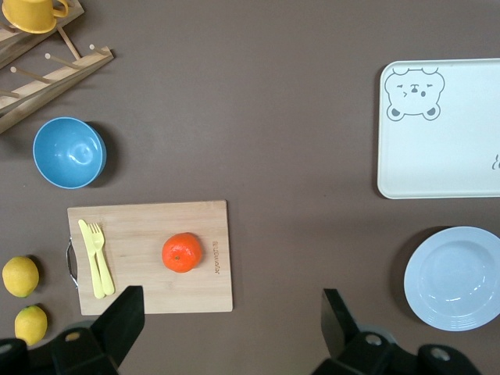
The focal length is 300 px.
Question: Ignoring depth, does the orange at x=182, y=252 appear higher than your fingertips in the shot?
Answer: Yes.

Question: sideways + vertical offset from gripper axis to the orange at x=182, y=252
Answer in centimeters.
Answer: 12.2 centimeters to the left; 8.9 centimeters down.

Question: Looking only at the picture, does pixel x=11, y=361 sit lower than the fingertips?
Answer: Yes.

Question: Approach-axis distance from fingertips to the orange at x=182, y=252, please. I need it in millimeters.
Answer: About 398 millimeters.

